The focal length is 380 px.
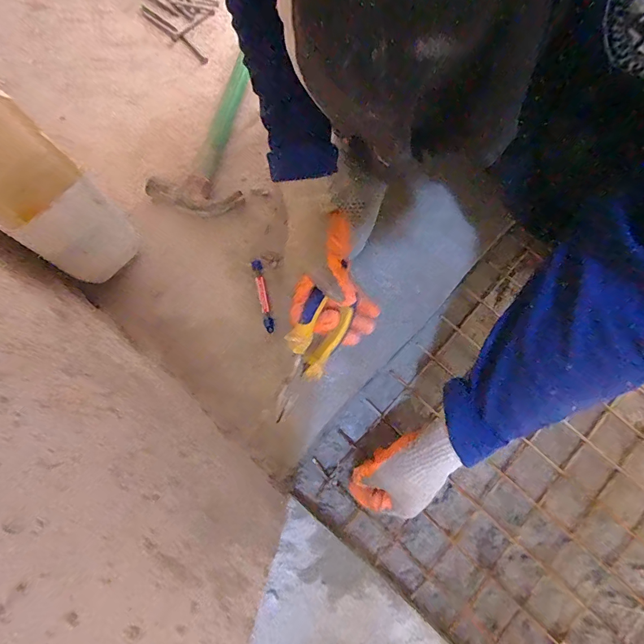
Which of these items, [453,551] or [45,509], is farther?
[453,551]

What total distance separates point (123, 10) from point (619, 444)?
991 millimetres

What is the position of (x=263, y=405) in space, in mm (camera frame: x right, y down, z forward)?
(-77, 110, 501)

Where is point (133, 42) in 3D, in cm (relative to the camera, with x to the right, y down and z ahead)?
(-29.9, -44.1, 60.0)

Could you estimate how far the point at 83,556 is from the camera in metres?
0.16

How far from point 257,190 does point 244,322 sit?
0.621 ft

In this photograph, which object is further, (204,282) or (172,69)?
(172,69)

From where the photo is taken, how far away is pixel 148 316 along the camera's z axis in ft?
1.65

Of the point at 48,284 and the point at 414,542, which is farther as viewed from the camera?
the point at 414,542

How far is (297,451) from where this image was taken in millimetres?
485

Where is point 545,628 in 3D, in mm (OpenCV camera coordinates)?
(272, 373, 462)

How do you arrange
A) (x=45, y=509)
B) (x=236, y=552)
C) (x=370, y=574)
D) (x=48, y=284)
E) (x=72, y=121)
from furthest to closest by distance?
(x=72, y=121)
(x=370, y=574)
(x=48, y=284)
(x=236, y=552)
(x=45, y=509)

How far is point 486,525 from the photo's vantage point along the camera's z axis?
1.617 ft

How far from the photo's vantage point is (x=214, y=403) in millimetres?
498

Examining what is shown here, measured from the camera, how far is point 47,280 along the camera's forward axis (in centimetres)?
42.8

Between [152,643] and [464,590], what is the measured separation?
46.0cm

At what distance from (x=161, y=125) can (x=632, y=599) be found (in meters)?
0.90

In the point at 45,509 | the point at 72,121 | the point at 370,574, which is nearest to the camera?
the point at 45,509

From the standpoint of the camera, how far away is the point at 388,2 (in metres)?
0.38

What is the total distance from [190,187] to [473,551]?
0.61 m

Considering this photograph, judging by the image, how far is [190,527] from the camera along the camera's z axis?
0.794ft

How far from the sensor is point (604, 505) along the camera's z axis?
49.8 centimetres

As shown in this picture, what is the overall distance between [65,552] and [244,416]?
344 millimetres
